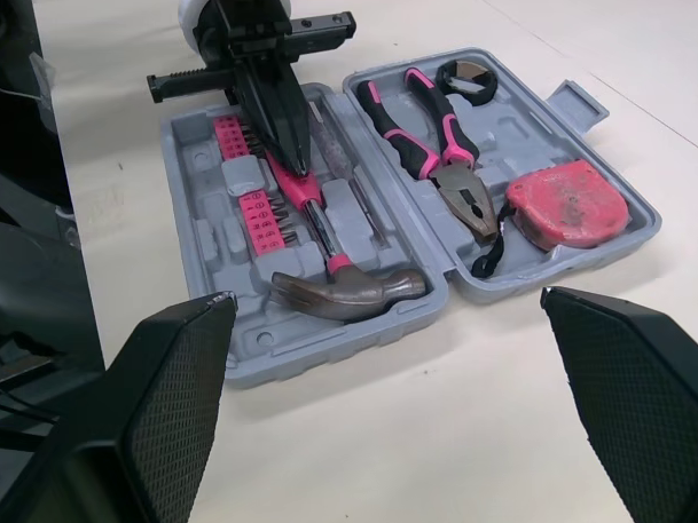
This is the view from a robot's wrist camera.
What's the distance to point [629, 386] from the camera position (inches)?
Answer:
approx. 2.8 inches
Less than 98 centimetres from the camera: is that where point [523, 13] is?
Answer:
yes
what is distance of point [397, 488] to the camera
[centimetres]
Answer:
approx. 18.1 centimetres
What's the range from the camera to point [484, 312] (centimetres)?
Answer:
approx. 22.9 centimetres
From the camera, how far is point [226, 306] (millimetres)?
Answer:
approx. 97 millimetres
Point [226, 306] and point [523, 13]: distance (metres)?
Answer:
approx. 0.468 metres
